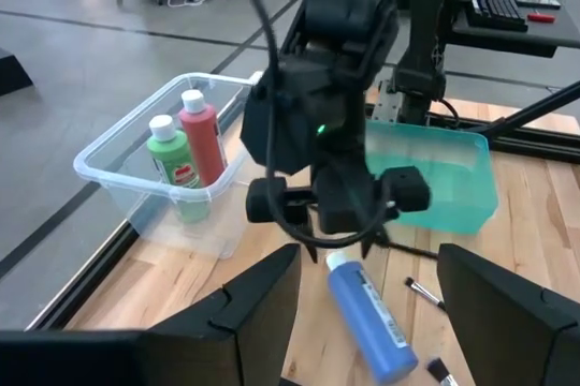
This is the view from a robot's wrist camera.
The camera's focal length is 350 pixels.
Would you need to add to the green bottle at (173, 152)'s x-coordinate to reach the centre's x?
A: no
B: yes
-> B
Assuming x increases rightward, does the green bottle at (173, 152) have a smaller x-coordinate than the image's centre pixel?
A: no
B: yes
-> B
